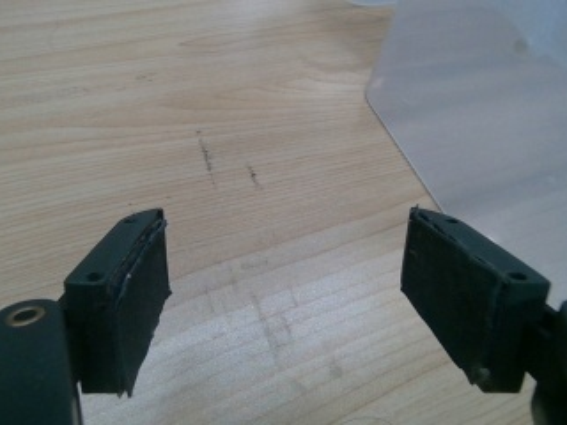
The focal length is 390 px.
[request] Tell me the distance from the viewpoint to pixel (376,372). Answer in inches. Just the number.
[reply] 6.2
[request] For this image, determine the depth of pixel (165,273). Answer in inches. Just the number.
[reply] 3.8
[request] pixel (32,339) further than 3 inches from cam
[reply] no
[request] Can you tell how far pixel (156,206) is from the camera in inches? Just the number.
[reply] 7.2
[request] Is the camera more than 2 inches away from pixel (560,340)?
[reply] yes
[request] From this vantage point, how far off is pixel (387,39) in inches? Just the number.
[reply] 8.7
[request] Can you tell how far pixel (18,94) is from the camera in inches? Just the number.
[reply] 8.3
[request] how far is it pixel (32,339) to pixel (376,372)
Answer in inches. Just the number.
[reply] 5.3
